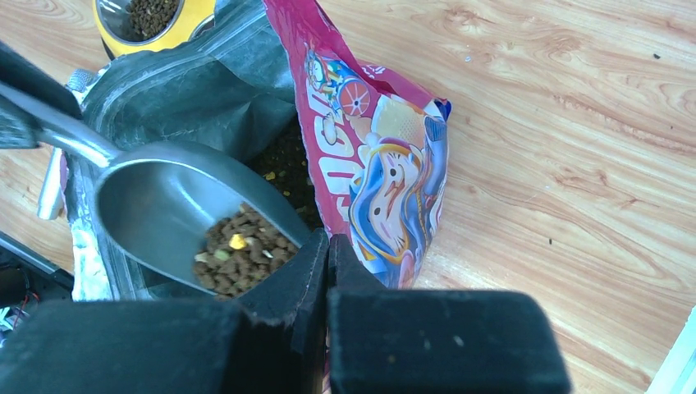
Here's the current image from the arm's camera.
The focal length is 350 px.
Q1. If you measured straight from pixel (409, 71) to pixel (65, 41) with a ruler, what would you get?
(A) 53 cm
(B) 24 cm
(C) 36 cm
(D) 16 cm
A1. A

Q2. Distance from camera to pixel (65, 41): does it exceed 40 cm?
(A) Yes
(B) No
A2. A

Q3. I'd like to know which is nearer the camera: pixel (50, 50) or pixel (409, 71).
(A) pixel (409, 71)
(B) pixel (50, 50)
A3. A

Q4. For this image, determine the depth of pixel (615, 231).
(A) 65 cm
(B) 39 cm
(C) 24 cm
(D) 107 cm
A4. B

